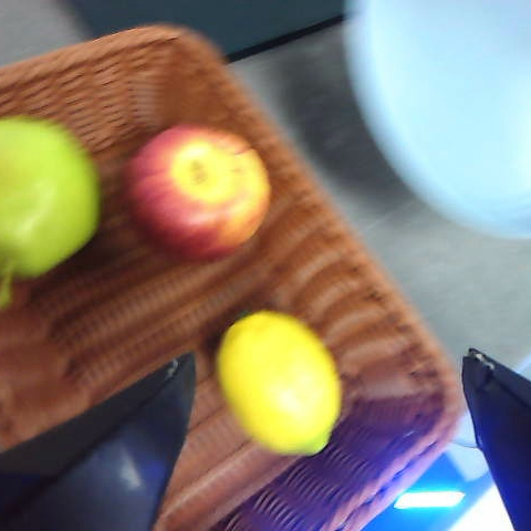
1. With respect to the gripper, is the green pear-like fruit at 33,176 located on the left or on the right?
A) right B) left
B) left
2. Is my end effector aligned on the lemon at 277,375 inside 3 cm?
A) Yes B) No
B) No
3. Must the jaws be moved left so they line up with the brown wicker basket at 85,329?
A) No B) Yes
B) Yes
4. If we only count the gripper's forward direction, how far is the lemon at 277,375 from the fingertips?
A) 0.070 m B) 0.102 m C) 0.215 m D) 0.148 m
B) 0.102 m
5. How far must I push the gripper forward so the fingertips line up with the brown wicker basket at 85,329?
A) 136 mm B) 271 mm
A) 136 mm
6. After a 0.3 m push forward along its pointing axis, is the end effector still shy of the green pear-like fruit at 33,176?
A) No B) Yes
A) No
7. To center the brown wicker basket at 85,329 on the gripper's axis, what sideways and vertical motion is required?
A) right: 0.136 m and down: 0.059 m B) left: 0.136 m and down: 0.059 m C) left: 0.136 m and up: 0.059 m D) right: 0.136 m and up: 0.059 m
B) left: 0.136 m and down: 0.059 m
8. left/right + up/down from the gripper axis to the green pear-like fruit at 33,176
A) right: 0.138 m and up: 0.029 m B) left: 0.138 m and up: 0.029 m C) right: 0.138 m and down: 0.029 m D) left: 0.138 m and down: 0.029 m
B) left: 0.138 m and up: 0.029 m
